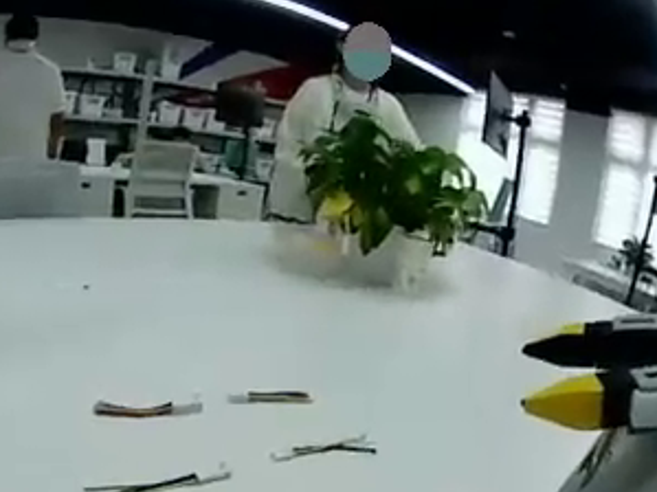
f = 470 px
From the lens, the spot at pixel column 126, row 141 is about 5.24 m away.
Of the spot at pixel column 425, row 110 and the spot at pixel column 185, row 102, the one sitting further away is the spot at pixel column 425, row 110.
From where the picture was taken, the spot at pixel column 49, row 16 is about 4.32 m away.
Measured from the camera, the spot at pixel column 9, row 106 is 2.01 m away.
